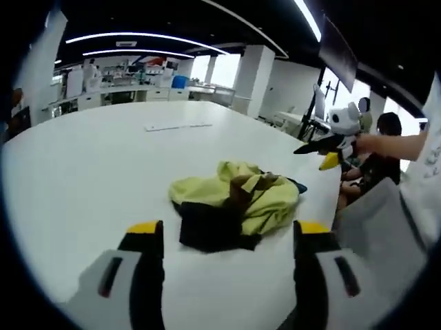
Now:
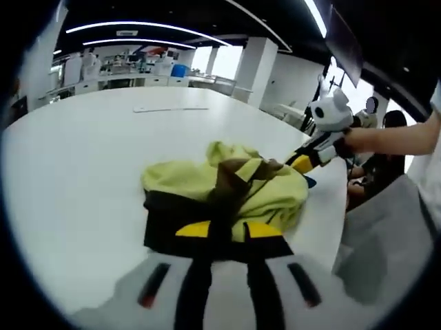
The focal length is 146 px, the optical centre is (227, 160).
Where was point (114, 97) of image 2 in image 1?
[122, 114]
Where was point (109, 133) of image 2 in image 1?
[129, 152]
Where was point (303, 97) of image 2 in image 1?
[301, 103]
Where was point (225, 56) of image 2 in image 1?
[223, 65]
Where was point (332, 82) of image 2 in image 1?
[328, 87]
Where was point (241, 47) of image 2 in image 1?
[239, 55]
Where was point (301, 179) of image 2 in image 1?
[292, 187]
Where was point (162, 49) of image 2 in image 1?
[161, 59]
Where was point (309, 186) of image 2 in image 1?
[300, 192]
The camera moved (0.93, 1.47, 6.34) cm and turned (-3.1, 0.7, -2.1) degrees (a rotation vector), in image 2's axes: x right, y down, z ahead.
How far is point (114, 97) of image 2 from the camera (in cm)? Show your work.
In image 1: (122, 114)
Lens distortion: too large to triangulate
Depth by eye ≈ 46.5 cm
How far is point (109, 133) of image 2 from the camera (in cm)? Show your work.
In image 1: (129, 152)
Lens distortion: too large to triangulate
Depth by eye ≈ 24.5 cm
